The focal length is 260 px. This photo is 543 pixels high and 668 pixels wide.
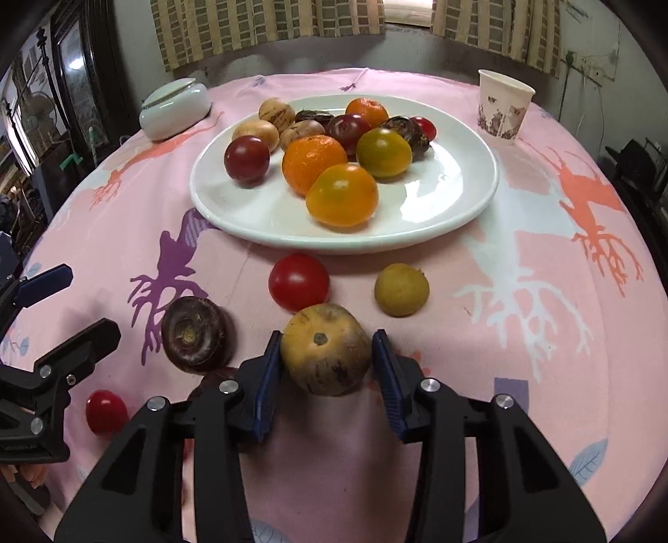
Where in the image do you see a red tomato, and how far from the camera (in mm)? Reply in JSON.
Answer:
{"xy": [299, 282], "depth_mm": 120}

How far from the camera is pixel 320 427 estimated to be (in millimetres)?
102

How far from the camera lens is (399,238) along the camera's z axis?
116mm

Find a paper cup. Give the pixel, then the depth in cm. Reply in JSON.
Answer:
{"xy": [503, 107], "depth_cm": 19.0}

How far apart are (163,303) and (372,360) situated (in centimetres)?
13.9

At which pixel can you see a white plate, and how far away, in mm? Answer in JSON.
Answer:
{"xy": [459, 184], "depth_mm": 175}

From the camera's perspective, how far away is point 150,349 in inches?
5.07

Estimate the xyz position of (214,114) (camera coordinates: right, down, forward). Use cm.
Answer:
(-19.7, -26.8, 34.2)

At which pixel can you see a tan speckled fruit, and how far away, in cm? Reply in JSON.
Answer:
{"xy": [326, 349], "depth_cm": 9.8}

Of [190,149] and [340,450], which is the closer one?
[340,450]

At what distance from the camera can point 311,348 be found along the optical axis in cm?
9.9

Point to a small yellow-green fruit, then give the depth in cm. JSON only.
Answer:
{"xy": [402, 289], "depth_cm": 11.9}

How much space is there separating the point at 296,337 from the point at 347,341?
2.2 cm

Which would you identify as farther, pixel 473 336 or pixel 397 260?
pixel 397 260

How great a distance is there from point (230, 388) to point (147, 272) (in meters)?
0.147

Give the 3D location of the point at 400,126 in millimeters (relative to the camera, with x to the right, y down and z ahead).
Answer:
(59, -124, 188)

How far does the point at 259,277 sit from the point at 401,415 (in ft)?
0.368

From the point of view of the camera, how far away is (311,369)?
9.7 centimetres

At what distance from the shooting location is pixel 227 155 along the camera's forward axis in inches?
7.02

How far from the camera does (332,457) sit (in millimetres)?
94

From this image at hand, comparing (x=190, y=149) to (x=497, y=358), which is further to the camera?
(x=190, y=149)

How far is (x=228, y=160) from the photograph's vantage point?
178 mm
